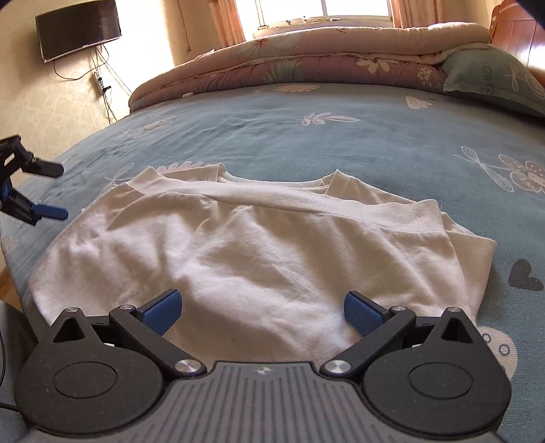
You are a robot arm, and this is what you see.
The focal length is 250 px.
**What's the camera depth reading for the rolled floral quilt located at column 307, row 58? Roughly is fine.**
76 cm

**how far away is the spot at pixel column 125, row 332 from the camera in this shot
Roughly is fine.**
7 cm

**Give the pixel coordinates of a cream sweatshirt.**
column 238, row 252

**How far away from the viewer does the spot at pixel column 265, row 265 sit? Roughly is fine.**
17 cm

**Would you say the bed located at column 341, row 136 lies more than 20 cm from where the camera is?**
yes

